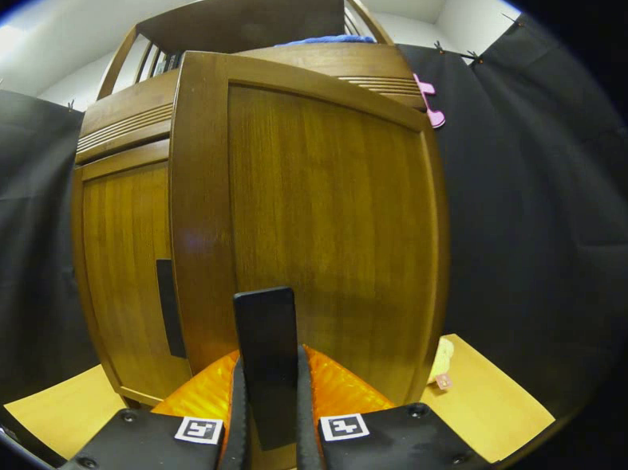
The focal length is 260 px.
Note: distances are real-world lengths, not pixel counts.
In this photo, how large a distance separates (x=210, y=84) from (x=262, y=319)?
164 millimetres

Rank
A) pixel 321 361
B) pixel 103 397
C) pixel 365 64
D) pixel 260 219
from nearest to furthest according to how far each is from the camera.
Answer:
1. pixel 321 361
2. pixel 260 219
3. pixel 365 64
4. pixel 103 397

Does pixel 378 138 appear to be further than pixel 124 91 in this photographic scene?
No

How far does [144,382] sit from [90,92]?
5.194ft

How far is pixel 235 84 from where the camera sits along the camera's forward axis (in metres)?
0.14

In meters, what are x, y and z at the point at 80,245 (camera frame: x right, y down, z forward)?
(-0.367, 0.017, 0.279)

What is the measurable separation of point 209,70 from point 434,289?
307 mm

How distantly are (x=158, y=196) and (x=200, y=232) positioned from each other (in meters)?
0.21

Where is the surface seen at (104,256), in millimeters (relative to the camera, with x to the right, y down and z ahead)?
(-307, 35, 284)

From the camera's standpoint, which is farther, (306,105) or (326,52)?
(326,52)

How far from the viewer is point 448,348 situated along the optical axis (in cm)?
59.1

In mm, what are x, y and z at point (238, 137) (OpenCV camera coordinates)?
(-44, -69, 142)

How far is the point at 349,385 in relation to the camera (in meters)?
0.09

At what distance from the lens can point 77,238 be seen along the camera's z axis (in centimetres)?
27.8

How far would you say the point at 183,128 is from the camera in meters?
0.12

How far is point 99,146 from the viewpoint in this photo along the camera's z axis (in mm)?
268

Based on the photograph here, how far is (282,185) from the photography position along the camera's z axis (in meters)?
0.16

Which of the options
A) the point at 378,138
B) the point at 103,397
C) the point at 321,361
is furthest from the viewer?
the point at 103,397

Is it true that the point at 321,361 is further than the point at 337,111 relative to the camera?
No

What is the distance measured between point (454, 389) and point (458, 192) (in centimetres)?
68.7

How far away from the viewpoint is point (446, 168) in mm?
777

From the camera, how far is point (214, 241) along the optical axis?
134mm
